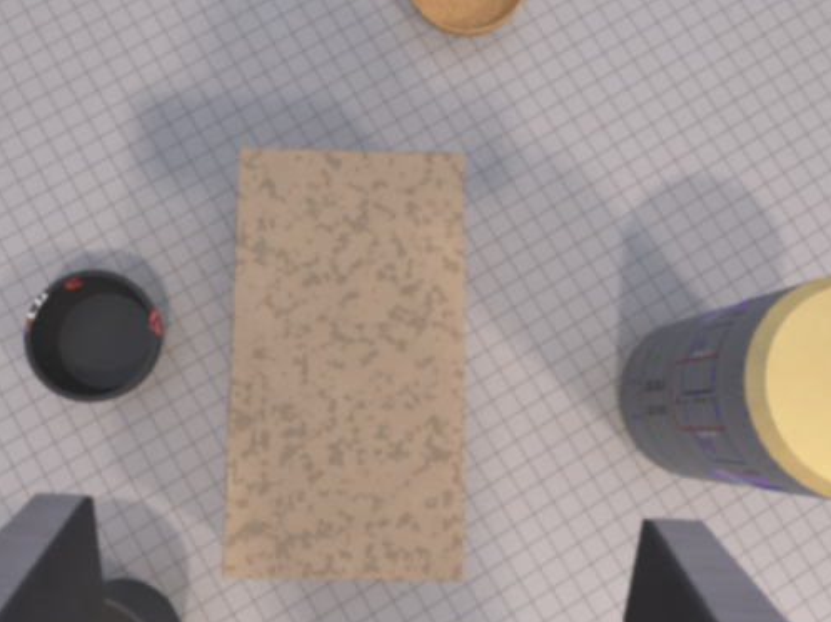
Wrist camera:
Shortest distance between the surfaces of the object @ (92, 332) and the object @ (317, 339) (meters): 0.038
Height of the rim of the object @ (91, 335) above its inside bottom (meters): 0.019
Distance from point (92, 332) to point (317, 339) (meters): 0.122
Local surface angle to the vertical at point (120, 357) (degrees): 90
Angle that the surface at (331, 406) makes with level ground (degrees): 0
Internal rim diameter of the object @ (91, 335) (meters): 0.053
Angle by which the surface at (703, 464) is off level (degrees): 90
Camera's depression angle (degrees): 79
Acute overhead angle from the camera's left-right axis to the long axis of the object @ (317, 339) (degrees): 90
